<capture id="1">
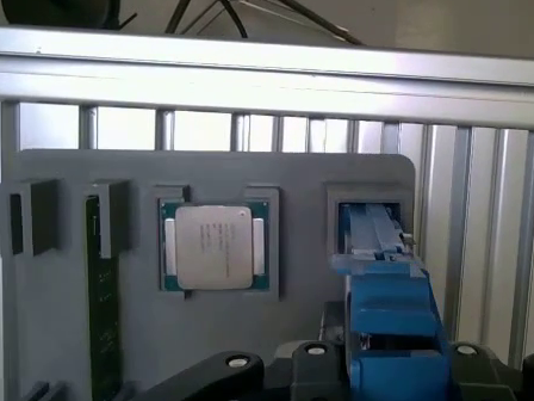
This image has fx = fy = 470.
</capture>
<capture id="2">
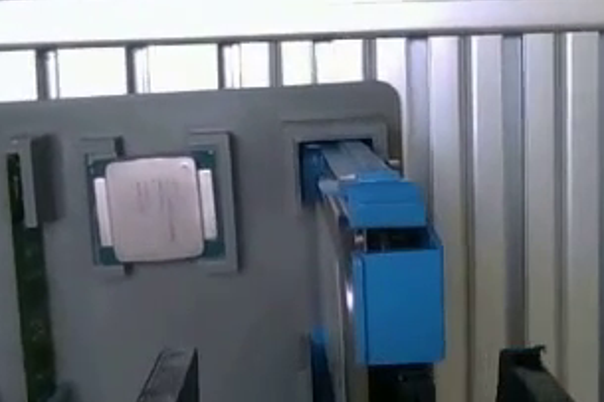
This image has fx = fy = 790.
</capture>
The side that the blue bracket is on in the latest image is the right.
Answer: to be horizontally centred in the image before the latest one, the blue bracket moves left.
